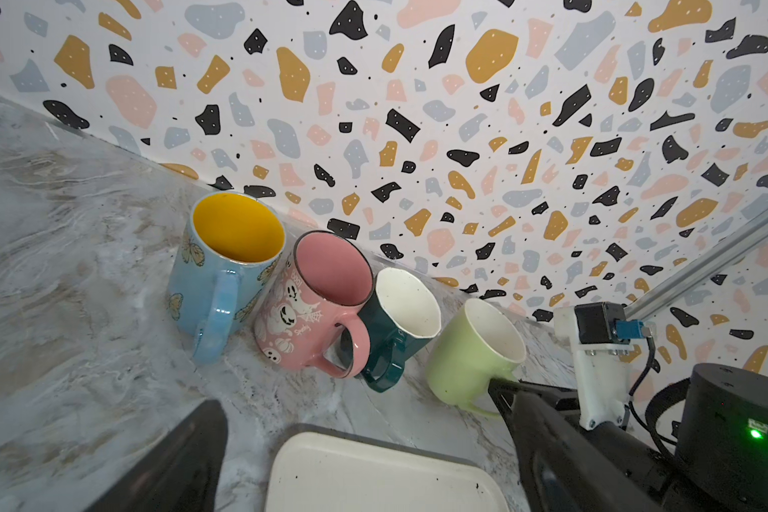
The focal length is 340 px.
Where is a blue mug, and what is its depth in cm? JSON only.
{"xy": [234, 236], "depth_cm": 34.2}
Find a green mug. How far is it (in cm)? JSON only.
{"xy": [479, 351], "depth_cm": 35.8}
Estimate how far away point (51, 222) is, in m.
0.335
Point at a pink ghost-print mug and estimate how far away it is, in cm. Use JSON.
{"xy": [318, 295], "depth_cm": 29.3}
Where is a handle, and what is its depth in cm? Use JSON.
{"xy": [214, 326], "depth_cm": 25.8}
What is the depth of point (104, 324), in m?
0.300
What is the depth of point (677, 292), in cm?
69.9
